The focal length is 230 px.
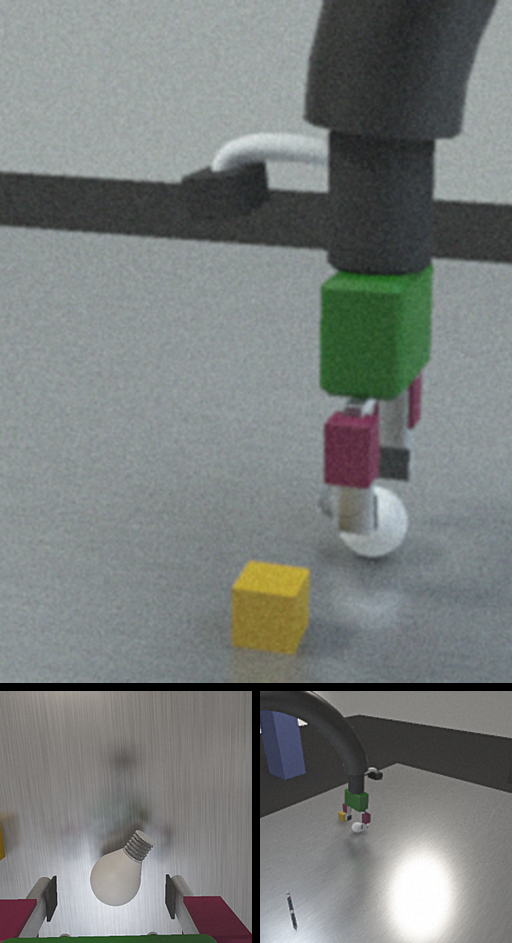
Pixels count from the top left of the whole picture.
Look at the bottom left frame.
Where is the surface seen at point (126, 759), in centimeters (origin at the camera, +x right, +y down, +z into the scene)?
(0.1, -4.4, 17.2)

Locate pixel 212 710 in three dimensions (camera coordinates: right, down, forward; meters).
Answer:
(0.063, -0.077, 0.165)

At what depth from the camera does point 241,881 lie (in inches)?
7.75

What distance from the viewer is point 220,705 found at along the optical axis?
0.538 feet

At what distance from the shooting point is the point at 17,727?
0.166m

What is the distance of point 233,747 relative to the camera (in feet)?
0.562

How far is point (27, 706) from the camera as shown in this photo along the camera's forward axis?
0.163 metres

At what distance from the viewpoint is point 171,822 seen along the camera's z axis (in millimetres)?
184

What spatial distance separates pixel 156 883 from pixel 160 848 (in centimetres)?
3.1

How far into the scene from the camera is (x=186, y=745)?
0.559ft

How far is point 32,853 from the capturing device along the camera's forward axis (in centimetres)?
18.9

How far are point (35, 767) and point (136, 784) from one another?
3.08 inches

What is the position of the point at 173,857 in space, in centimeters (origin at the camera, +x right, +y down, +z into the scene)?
(3.8, 3.2, 19.1)

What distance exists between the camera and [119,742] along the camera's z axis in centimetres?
16.9
